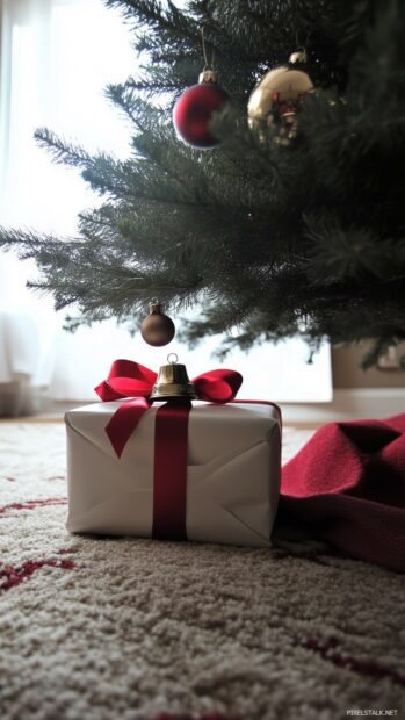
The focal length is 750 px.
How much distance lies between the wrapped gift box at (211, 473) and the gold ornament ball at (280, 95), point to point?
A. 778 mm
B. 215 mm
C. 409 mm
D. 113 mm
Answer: C.
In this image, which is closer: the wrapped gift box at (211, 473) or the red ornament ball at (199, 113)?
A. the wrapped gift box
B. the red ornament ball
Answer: B.
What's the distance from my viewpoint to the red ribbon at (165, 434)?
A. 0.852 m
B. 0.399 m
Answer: A.
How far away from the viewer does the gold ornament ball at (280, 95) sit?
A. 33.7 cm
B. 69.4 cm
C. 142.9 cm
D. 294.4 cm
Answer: B.
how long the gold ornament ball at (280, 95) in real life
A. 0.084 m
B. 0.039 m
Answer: A.
